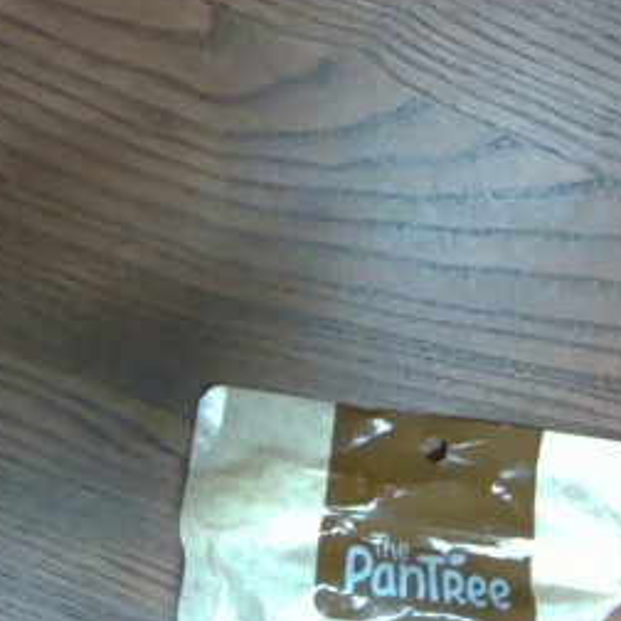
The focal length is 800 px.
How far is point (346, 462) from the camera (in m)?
0.264
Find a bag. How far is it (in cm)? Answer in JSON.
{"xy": [422, 548], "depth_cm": 26.9}
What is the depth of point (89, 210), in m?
0.247
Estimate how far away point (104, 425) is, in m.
0.258
